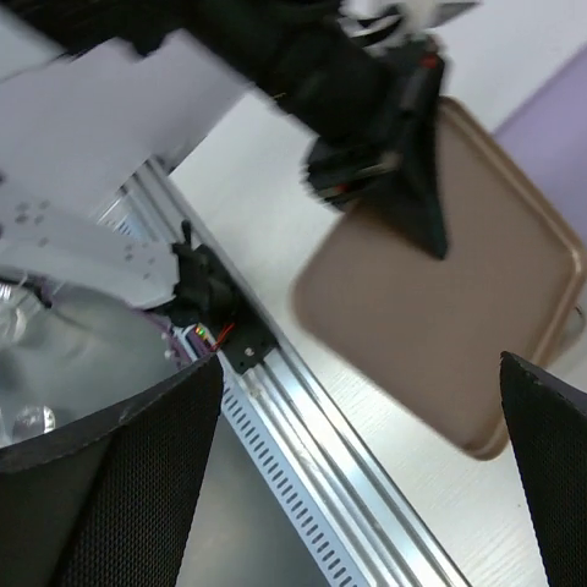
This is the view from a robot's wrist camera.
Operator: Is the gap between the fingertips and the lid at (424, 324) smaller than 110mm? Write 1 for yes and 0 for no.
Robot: 0
